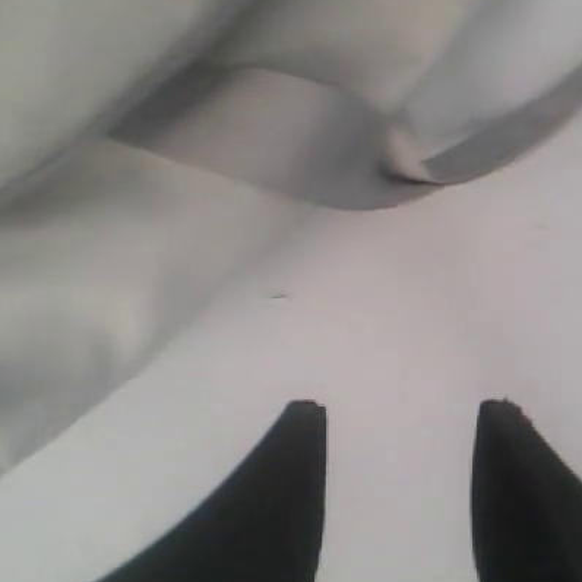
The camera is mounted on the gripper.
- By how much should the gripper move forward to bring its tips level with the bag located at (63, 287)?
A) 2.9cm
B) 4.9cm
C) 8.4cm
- C) 8.4cm
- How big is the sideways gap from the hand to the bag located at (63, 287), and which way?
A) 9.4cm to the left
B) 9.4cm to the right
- A) 9.4cm to the left
